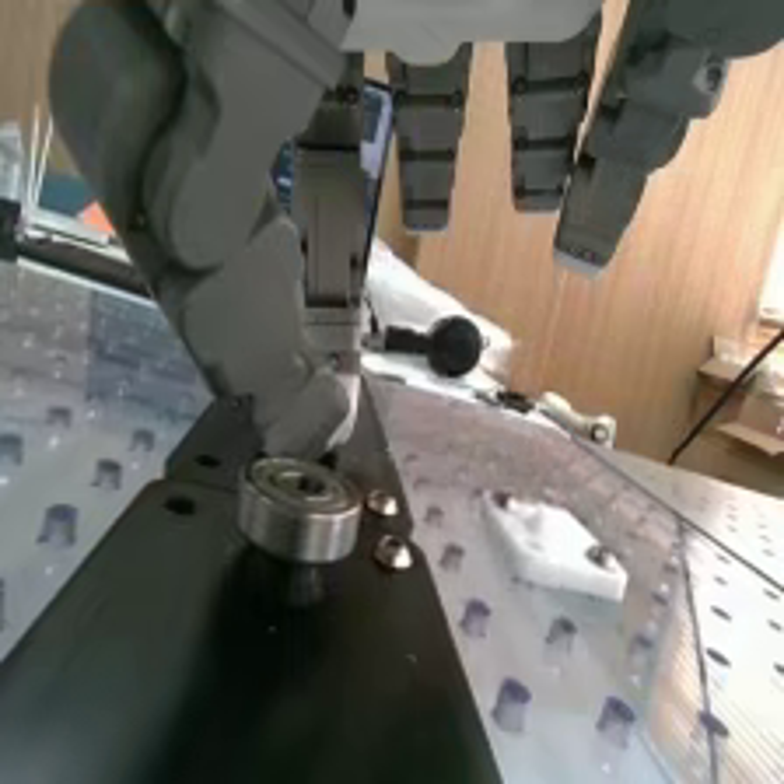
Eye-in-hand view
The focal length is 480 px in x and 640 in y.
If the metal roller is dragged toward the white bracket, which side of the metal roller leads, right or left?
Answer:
Right.
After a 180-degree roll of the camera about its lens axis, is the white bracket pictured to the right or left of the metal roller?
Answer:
Left.
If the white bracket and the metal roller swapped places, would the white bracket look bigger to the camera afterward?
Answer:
Yes.
